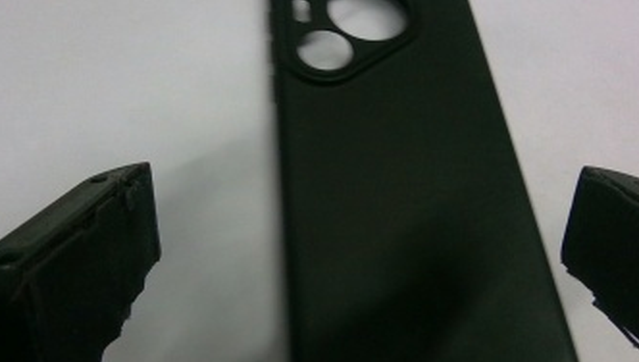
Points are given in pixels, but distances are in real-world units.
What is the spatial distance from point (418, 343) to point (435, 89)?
80 millimetres

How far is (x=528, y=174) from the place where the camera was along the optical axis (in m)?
0.142

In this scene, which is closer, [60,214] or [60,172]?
[60,214]

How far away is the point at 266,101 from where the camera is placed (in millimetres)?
145

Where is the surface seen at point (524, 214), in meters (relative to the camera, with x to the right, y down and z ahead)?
(0.062, 0.010, 0.126)

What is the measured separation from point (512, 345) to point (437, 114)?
7.1 cm

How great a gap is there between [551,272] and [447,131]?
0.051m

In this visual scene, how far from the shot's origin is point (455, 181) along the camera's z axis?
0.128 metres

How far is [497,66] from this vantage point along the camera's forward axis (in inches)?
6.21

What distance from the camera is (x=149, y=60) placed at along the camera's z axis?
0.147m

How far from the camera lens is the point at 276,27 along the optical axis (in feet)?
0.473

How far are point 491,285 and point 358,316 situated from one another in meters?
0.039

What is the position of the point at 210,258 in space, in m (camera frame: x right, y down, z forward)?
(-0.032, 0.023, 0.124)

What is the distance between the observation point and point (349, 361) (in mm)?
108

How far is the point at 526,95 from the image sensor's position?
15.4 cm

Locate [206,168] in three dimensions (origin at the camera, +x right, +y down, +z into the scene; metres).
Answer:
(-0.036, -0.004, 0.134)

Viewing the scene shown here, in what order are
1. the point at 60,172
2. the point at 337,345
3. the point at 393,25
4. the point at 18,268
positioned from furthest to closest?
the point at 393,25 > the point at 60,172 > the point at 337,345 > the point at 18,268

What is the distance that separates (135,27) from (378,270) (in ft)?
0.400

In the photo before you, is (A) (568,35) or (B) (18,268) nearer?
(B) (18,268)

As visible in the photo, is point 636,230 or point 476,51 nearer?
point 636,230

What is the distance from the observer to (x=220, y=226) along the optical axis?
0.128 meters

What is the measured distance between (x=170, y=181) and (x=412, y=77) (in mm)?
86

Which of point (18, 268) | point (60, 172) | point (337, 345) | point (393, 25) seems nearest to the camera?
point (18, 268)
